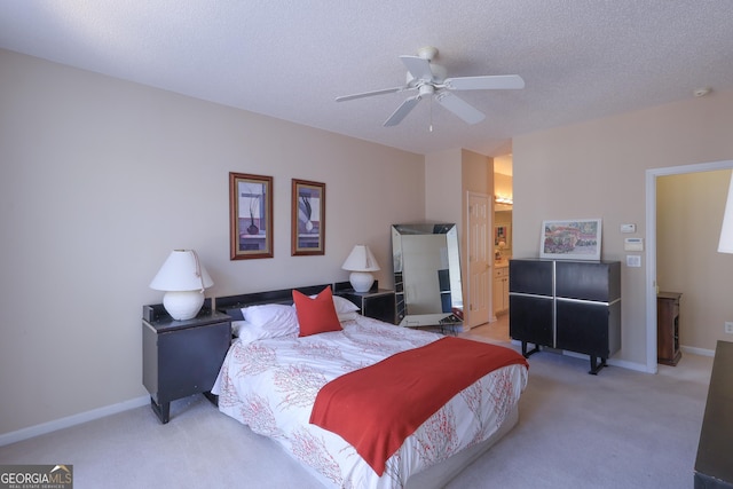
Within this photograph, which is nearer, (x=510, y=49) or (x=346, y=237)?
(x=510, y=49)

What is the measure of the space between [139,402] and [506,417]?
2.98 m

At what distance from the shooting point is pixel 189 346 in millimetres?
2826

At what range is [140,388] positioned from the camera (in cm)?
309

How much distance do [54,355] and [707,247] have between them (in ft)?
21.7

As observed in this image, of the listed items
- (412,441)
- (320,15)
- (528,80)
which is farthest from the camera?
(528,80)

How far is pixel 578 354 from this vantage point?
4.31 metres

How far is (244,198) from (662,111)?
4342mm

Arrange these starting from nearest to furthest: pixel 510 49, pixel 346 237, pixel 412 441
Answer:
pixel 412 441 → pixel 510 49 → pixel 346 237

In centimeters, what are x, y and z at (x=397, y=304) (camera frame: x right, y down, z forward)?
(44, 83, 500)

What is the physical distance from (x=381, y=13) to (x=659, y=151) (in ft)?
11.0

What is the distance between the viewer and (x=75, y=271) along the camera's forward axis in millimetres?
2783

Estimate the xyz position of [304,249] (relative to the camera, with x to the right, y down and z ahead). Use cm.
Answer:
(-72, 5, 416)

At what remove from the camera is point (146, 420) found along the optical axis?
2836 mm

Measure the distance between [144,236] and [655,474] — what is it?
400 cm

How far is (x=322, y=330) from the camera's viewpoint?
3.27 metres

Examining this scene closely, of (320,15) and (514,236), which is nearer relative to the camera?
(320,15)

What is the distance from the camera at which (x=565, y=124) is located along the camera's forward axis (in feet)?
13.9

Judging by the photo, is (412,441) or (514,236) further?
(514,236)

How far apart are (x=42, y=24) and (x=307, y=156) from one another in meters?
2.37

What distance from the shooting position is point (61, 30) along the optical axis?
231cm

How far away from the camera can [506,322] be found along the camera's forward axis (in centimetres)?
596

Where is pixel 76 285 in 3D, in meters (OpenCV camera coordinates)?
(-2.25, 0.32, 2.79)
